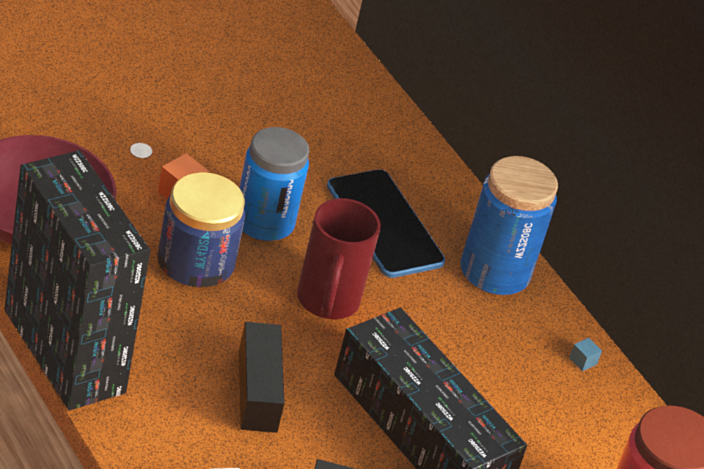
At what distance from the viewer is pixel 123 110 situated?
249.1 centimetres

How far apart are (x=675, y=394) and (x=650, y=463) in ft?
1.657

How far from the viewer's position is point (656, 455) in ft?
6.718

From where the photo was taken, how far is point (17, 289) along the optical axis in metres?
2.190

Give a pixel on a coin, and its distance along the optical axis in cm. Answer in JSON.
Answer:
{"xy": [141, 151], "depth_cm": 244.3}

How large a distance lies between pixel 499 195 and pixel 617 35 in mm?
297

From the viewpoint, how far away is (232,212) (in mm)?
2258

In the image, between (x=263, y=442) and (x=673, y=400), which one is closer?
(x=263, y=442)

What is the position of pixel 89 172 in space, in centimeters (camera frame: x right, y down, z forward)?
(-24.8, -5.8, 211.2)

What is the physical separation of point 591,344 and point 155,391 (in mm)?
462

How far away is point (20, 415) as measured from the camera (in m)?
3.219

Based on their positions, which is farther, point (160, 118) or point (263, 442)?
point (160, 118)

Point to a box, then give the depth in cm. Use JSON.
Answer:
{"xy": [75, 278], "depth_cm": 205.6}

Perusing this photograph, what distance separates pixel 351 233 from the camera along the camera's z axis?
2.312 meters

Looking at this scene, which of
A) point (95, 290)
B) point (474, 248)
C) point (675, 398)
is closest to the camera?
point (95, 290)

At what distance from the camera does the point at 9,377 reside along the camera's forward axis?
3.268 m

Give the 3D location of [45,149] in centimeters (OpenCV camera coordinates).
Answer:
(-32.3, -8.9, 236.4)

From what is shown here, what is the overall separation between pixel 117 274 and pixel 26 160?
357 mm

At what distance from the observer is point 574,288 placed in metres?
2.674
